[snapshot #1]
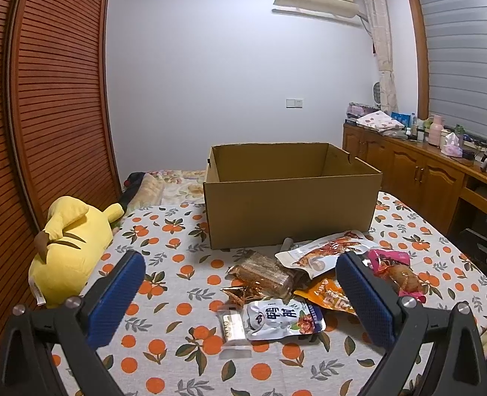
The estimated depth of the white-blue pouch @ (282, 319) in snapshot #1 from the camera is 23.1 centimetres.
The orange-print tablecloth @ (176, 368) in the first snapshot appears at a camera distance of 18.6 centimetres.
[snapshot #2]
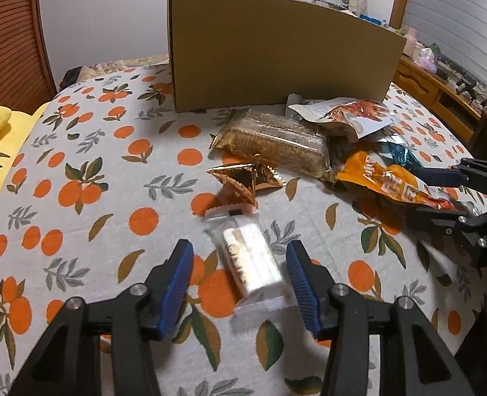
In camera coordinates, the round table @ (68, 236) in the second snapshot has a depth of 12.1 centimetres.
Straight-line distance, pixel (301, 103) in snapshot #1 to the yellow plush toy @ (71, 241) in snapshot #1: 221.2 centimetres.
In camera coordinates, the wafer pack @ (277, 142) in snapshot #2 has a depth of 16.8 centimetres.
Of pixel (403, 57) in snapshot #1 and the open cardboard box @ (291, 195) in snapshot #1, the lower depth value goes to the open cardboard box @ (291, 195) in snapshot #1.
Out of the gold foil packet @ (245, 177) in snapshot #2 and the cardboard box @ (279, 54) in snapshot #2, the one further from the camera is the cardboard box.
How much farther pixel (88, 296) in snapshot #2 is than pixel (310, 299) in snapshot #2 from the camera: 2.3 centimetres.
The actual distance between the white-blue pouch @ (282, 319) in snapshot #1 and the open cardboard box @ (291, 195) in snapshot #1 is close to 18.3 centimetres.
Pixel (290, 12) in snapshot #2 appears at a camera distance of 15.6 centimetres.
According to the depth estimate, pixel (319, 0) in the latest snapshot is 146.5 centimetres from the camera.
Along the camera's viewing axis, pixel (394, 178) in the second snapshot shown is 16.0 centimetres out.
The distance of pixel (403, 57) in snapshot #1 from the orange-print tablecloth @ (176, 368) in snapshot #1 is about 255.4 centimetres.
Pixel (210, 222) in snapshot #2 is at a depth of 14.2 centimetres.
